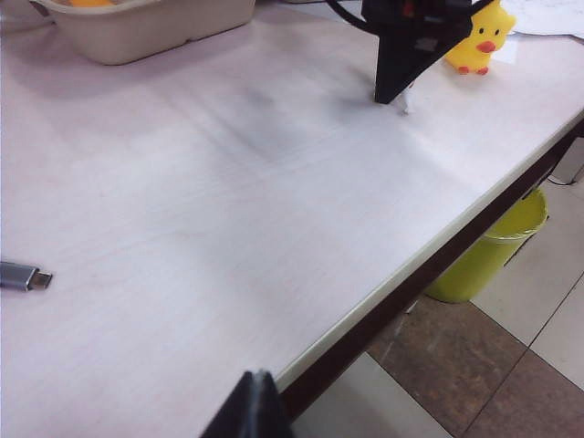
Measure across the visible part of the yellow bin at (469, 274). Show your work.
Physical size ≈ 32.3 cm
Edge pixels: (442, 300), (545, 202)
Apparent size = sqrt((545 - 442)^2 + (300 - 202)^2) = 142 px
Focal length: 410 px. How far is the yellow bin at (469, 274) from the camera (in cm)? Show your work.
Distance from the camera = focal length * physical size / apparent size = 410 * 32.3 / 142 = 93.3 cm
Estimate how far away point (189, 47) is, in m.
0.337
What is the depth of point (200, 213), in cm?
22.7
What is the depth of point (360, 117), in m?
0.292
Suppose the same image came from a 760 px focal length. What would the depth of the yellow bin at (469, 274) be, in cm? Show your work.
Distance from the camera = focal length * physical size / apparent size = 760 * 32.3 / 142 = 172.9 cm
